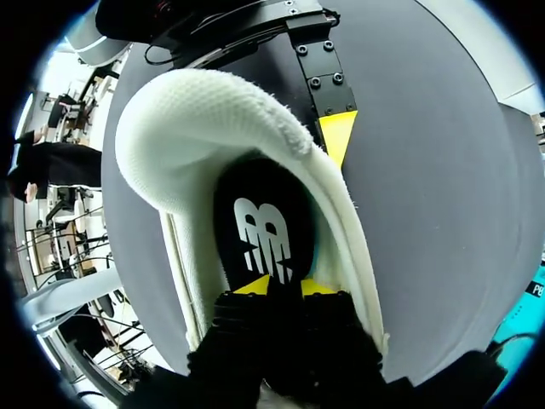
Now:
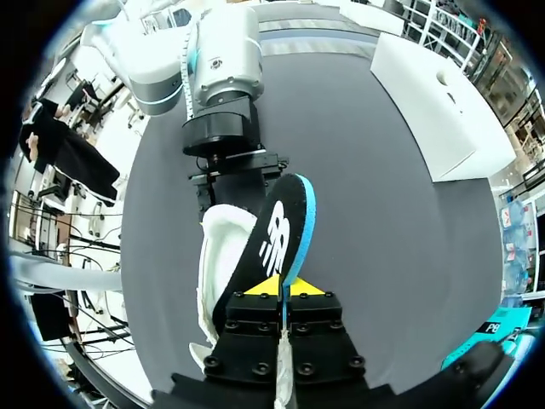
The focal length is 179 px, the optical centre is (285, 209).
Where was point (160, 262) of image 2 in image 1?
[148, 250]
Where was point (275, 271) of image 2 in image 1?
moved
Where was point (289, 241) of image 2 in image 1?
moved
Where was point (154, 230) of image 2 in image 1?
[132, 205]
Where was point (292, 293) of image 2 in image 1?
on the gripper
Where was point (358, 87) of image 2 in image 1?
out of view
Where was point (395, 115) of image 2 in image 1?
out of view
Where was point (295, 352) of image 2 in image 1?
on the gripper
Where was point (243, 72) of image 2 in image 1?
out of view
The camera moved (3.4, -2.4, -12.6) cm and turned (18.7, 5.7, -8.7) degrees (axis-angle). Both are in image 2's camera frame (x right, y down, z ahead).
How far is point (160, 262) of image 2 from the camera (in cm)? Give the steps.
Same point in image 1: (148, 250)
Lens distortion: too large to triangulate
Depth by eye ≈ 25.4 cm
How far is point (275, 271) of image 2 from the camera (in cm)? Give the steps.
Same point in image 1: it moved, so can't triangulate
Depth by eye ≈ 10.4 cm
